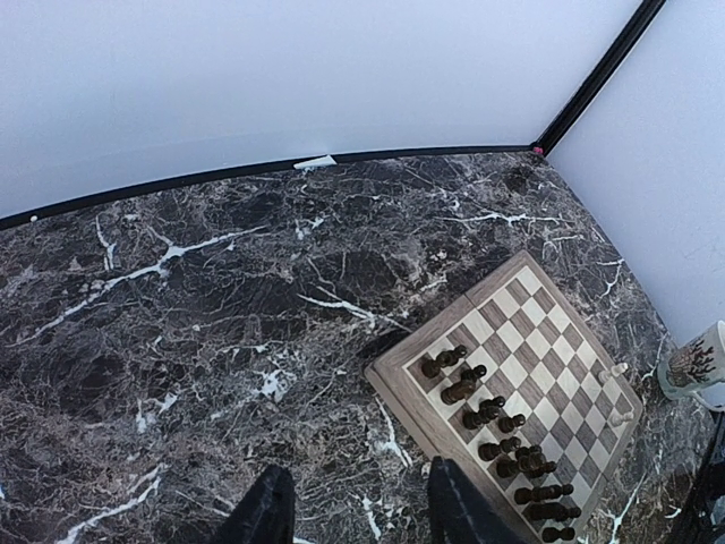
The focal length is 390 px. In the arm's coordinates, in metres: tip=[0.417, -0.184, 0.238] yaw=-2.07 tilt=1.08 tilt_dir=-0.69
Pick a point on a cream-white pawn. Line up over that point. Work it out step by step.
Cream-white pawn: pixel (623, 367)
Going straight down, the gripper lands at: (265, 502)
Error right in the image ≈ 0.393 m
Error up in the image ≈ 0.122 m
Image right, in the arm's axes = (cos(yaw), sin(yaw)) = (cos(-2.07), sin(-2.07)) = (-0.479, -0.878)
Image up, in the arm's axes = (-sin(yaw), cos(yaw)) = (0.878, -0.479)
Move = error right × image right + error up × image up = 0.393 × (-0.479, -0.878) + 0.122 × (0.878, -0.479) = (-0.081, -0.403) m
Goal = tip + move = (0.417, -0.184) + (-0.081, -0.403) = (0.336, -0.587) m
Distance to move = √((-0.081)² + (-0.403)²) = 0.411 m
Lined up before the move (within 0.02 m)? 0.411 ≥ 0.02, so no
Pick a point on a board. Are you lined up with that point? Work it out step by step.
Board: pixel (517, 325)
Going straight down, the gripper lands at: (265, 502)
Error right in the image ≈ 0.259 m
Error up in the image ≈ 0.186 m
Image right, in the arm's axes = (cos(yaw), sin(yaw)) = (cos(-2.07), sin(-2.07)) = (-0.479, -0.878)
Image up, in the arm's axes = (-sin(yaw), cos(yaw)) = (0.878, -0.479)
Move = error right × image right + error up × image up = 0.259 × (-0.479, -0.878) + 0.186 × (0.878, -0.479) = (0.039, -0.316) m
Goal = tip + move = (0.417, -0.184) + (0.039, -0.316) = (0.456, -0.500) m
Distance to move = √(0.039² + (-0.316)²) = 0.318 m
Lined up (within 0.02 m)? 0.318 ≥ 0.02, so no
